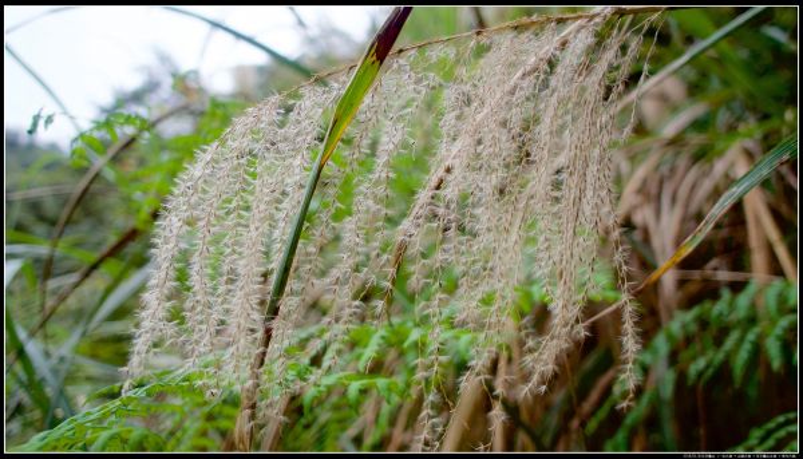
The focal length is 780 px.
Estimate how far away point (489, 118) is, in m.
0.534
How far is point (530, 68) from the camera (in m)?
0.549
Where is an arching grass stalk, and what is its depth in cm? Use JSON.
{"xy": [315, 175], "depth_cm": 49.2}
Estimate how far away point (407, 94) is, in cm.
56.1
